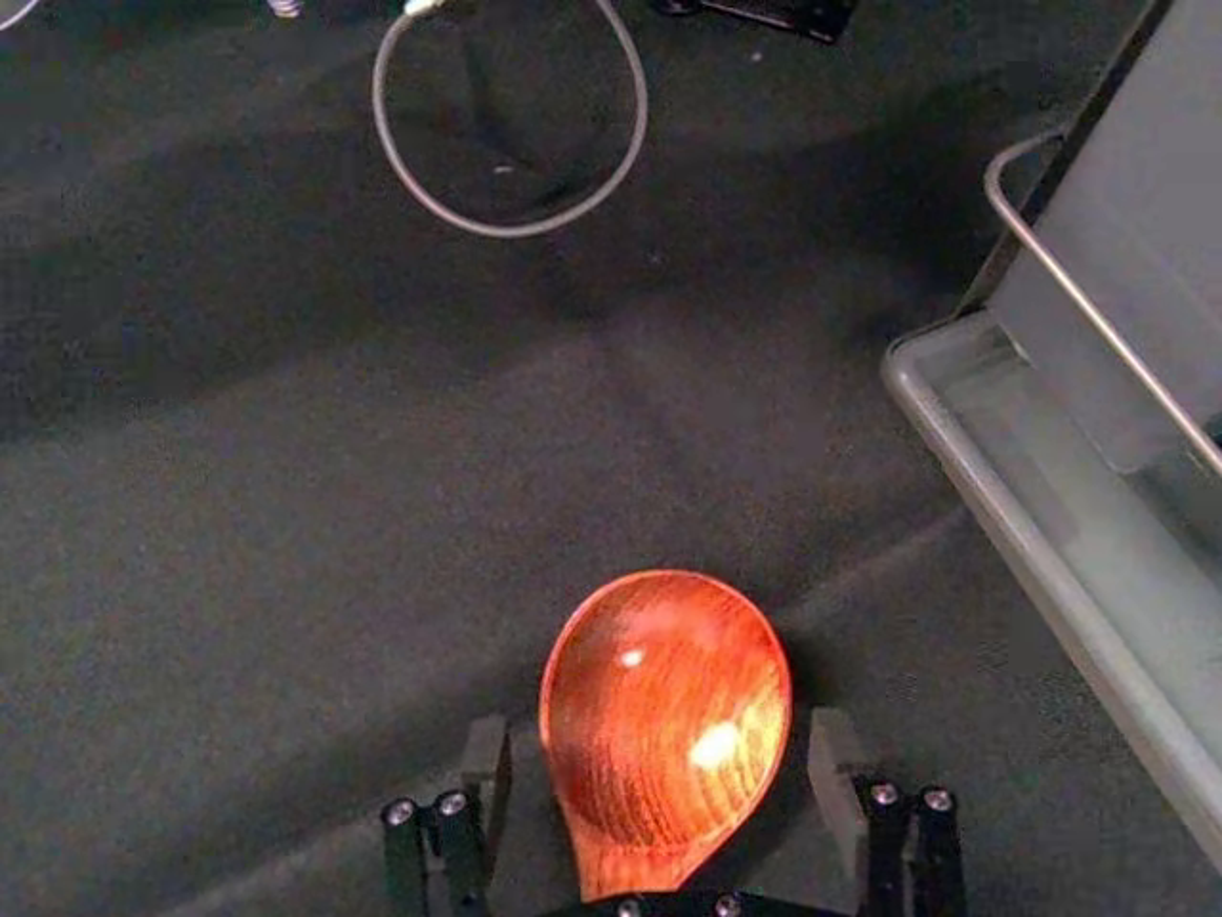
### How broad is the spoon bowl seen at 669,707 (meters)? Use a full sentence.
For the spoon bowl seen at 669,707, the width is 0.062 m.

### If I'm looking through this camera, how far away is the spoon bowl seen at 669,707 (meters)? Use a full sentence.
In camera coordinates, the spoon bowl seen at 669,707 has a depth of 0.192 m.

